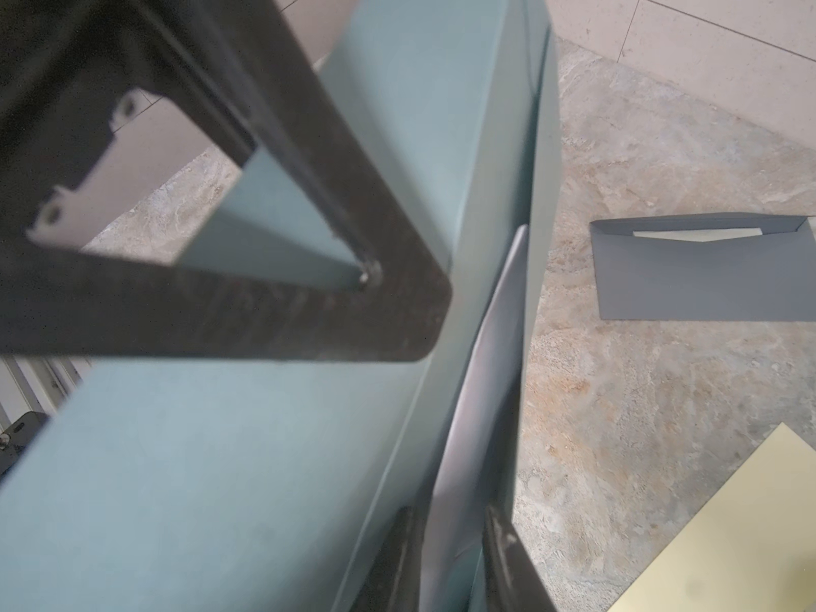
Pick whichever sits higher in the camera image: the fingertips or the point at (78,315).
the point at (78,315)
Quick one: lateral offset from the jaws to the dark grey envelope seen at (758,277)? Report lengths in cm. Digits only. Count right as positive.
31.2
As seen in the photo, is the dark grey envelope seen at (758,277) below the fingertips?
no
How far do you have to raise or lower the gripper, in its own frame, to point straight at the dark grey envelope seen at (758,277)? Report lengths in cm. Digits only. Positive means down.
2.7
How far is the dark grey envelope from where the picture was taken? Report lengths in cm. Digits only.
34.8
